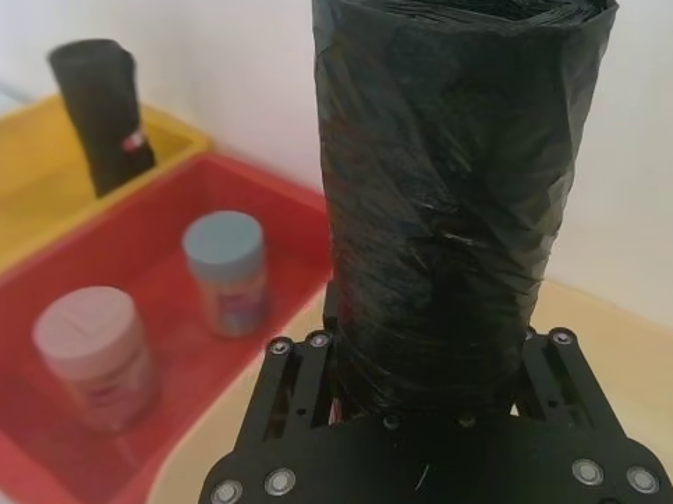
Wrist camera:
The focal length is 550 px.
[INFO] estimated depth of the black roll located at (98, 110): 15 inches
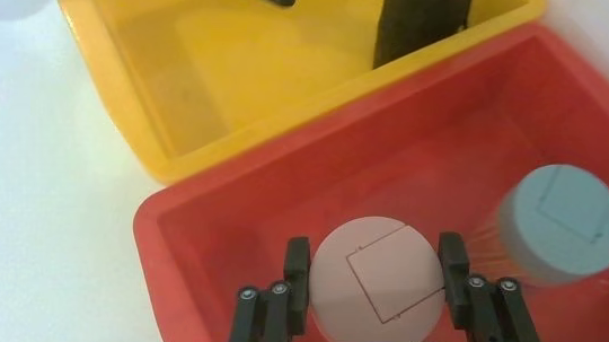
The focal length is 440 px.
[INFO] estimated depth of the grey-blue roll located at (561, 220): 7 inches
